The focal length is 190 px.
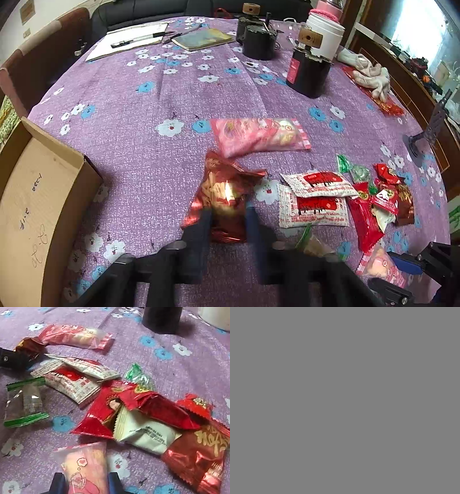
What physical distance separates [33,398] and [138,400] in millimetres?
90

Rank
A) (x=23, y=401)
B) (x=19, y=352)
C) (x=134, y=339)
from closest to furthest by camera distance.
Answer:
(x=23, y=401) → (x=19, y=352) → (x=134, y=339)

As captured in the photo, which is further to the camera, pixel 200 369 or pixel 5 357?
pixel 200 369

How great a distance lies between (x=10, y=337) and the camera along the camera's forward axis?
25.7 cm

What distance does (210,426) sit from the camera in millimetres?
138

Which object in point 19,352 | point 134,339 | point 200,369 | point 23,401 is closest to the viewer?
point 23,401

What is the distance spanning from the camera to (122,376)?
19.8 centimetres

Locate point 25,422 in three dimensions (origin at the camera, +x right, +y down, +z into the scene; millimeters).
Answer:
(-75, 17, 140)

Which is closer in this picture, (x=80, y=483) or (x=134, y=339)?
(x=80, y=483)

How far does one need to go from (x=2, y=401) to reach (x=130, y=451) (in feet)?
0.453

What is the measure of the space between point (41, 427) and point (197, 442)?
0.423ft

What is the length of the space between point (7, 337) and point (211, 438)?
31.3 centimetres

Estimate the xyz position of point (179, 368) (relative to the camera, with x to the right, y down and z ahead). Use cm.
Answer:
(7.9, -4.0, 21.3)

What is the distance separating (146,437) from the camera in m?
0.132

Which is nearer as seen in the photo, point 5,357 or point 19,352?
point 5,357

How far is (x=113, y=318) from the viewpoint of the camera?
0.287 m

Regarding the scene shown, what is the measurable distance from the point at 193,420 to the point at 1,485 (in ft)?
0.530

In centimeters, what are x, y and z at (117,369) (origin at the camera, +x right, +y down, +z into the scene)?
(0.3, -3.4, 20.3)

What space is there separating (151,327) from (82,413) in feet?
0.597

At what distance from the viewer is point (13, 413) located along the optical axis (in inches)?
5.53

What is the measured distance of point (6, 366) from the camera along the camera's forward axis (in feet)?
0.559

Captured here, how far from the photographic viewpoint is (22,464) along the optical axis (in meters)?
0.124

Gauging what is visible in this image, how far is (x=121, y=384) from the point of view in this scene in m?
0.171
